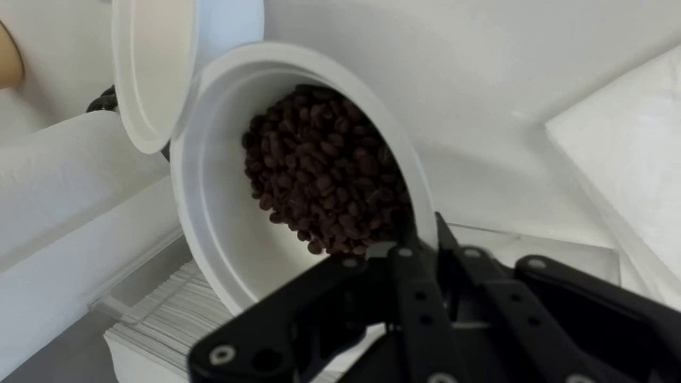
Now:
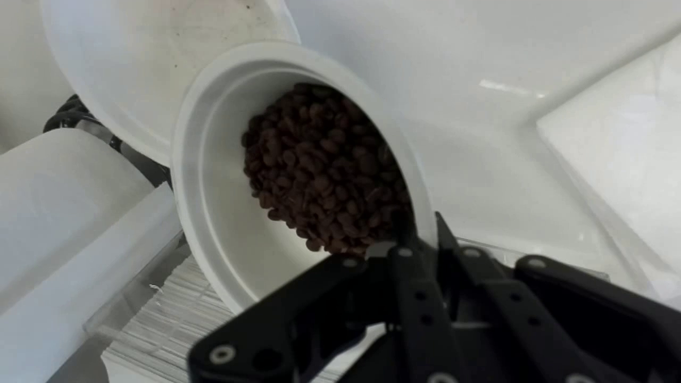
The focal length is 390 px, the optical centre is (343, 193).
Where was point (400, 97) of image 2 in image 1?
[410, 94]
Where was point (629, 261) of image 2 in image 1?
[648, 284]
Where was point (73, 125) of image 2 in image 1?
[111, 108]
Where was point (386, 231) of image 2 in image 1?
moved
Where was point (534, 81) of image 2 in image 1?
[545, 80]
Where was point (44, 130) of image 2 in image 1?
[87, 111]
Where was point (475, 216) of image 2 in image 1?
[483, 223]
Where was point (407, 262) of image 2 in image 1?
on the gripper
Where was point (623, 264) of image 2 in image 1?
[642, 287]
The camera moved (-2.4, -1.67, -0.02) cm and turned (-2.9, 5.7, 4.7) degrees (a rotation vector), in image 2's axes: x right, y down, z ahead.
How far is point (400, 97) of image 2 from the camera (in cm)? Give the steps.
In image 1: (410, 94)
Lens distortion: small
Without the rotation = (410, 94) rotated by (2.9, -5.7, -4.7) degrees = (362, 70)
Disparity in x = 362 - 400 = -38 px
Pixels from centre = 362 - 343 = 19 px
Depth = (focal length · move right - pixels from centre · move ahead) / disparity = (390 · (-2.4) - 19 · (-0.02)) / (-38) = (-936 - (-0.38)) / (-38) = -935.62 / (-38) = 24.6 cm
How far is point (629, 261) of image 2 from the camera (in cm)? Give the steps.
In image 1: (648, 284)
Lens distortion: small
Without the rotation = (648, 284) rotated by (2.9, -5.7, -4.7) degrees = (593, 236)
Disparity in x = 593 - 629 = -36 px
Pixels from centre = 593 - 343 = 250 px
Depth = (focal length · move right - pixels from centre · move ahead) / disparity = (390 · (-2.4) - 250 · (-0.02)) / (-36) = (-936 - (-5)) / (-36) = -931 / (-36) = 25.9 cm
